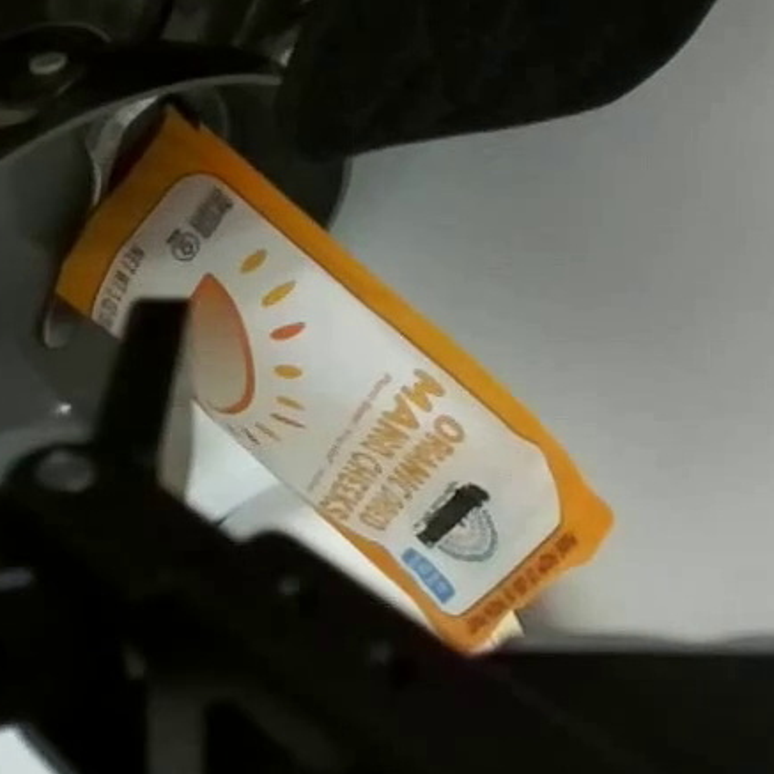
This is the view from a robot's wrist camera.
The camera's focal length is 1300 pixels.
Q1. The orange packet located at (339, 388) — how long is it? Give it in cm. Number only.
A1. 18.9

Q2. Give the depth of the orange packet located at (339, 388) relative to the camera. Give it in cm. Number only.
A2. 39.6

